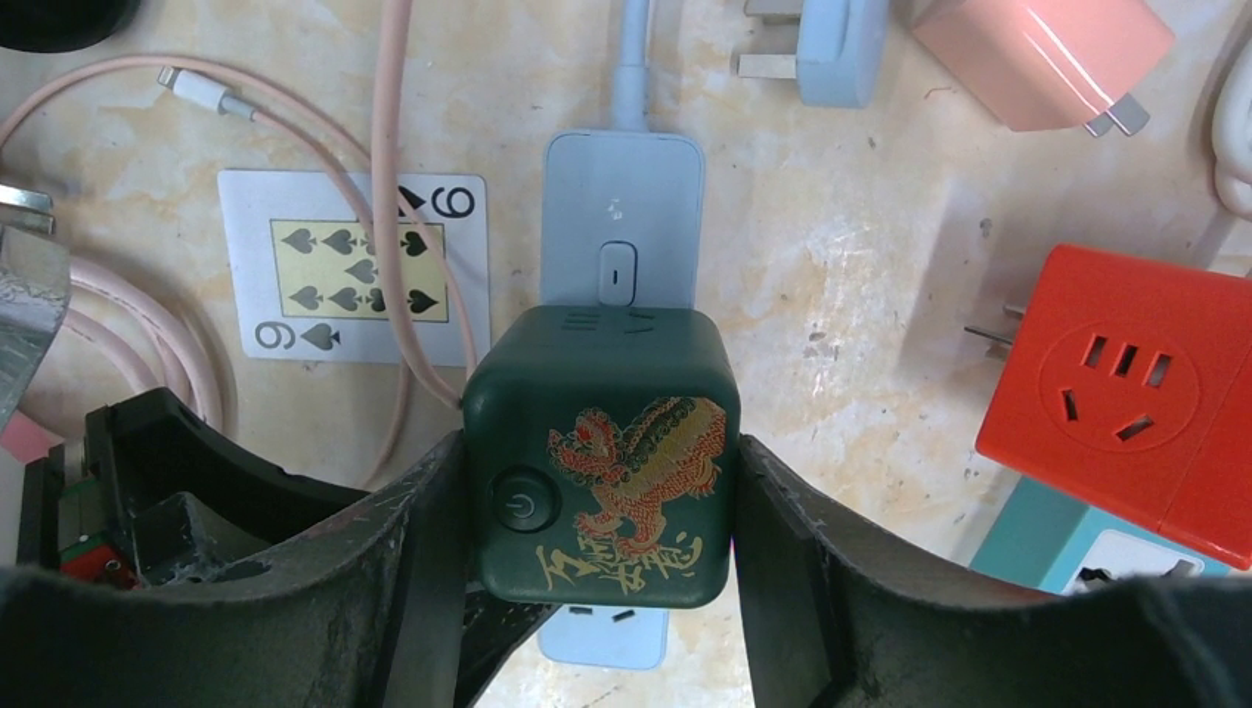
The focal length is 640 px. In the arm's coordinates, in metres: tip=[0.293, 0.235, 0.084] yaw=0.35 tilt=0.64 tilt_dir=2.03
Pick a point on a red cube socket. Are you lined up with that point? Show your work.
Red cube socket: at (1136, 376)
Where the gripper would land if lowered straight down: (609, 446)
Error right in the image ≈ 0.120 m
Error up in the image ≈ 0.018 m
Image right, in the arm's axes = (cos(yaw), sin(yaw)) = (cos(0.35), sin(0.35)) = (0.939, 0.343)
Image up, in the arm's axes = (-sin(yaw), cos(yaw)) = (-0.343, 0.939)
Move = error right · image right + error up · image up = 0.120 · (0.939, 0.343) + 0.018 · (-0.343, 0.939) = (0.107, 0.058) m
Target = tip + move = (0.293, 0.235) + (0.107, 0.058) = (0.400, 0.293) m
Length of the move = √(0.107² + 0.058²) = 0.122 m
Lined up (within 0.02 m)? 0.122 ≥ 0.02, so no
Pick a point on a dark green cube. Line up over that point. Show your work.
Dark green cube: at (598, 450)
Where the gripper would land if lowered straight down: (609, 446)
Error right in the image ≈ 0.000 m
Error up in the image ≈ 0.009 m
Image right, in the arm's axes = (cos(yaw), sin(yaw)) = (cos(0.35), sin(0.35)) = (0.939, 0.343)
Image up, in the arm's axes = (-sin(yaw), cos(yaw)) = (-0.343, 0.939)
Move = error right · image right + error up · image up = 0.000 · (0.939, 0.343) + 0.009 · (-0.343, 0.939) = (-0.003, 0.008) m
Target = tip + move = (0.293, 0.235) + (-0.003, 0.008) = (0.290, 0.243) m
Length of the move = √((-0.003)² + 0.008²) = 0.009 m
Already lined up (within 0.02 m)? 0.009 < 0.02, so yes
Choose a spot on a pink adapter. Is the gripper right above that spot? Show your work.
Pink adapter: at (1034, 52)
Where the gripper would land if lowered straight down: (609, 446)
Error right in the image ≈ 0.096 m
Error up in the image ≈ 0.091 m
Image right, in the arm's axes = (cos(yaw), sin(yaw)) = (cos(0.35), sin(0.35)) = (0.939, 0.343)
Image up, in the arm's axes = (-sin(yaw), cos(yaw)) = (-0.343, 0.939)
Move = error right · image right + error up · image up = 0.096 · (0.939, 0.343) + 0.091 · (-0.343, 0.939) = (0.059, 0.118) m
Target = tip + move = (0.293, 0.235) + (0.059, 0.118) = (0.352, 0.353) m
Length of the move = √(0.059² + 0.118²) = 0.132 m
Lined up (within 0.02 m)? 0.132 ≥ 0.02, so no
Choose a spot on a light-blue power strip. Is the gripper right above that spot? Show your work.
Light-blue power strip: at (620, 221)
Where the gripper would land if lowered straight down: (609, 446)
Error right in the image ≈ -0.001 m
Error up in the image ≈ 0.050 m
Image right, in the arm's axes = (cos(yaw), sin(yaw)) = (cos(0.35), sin(0.35)) = (0.939, 0.343)
Image up, in the arm's axes = (-sin(yaw), cos(yaw)) = (-0.343, 0.939)
Move = error right · image right + error up · image up = -0.001 · (0.939, 0.343) + 0.050 · (-0.343, 0.939) = (-0.018, 0.047) m
Target = tip + move = (0.293, 0.235) + (-0.018, 0.047) = (0.275, 0.282) m
Length of the move = √((-0.018)² + 0.047²) = 0.050 m
Lined up (within 0.02 m)? 0.050 ≥ 0.02, so no
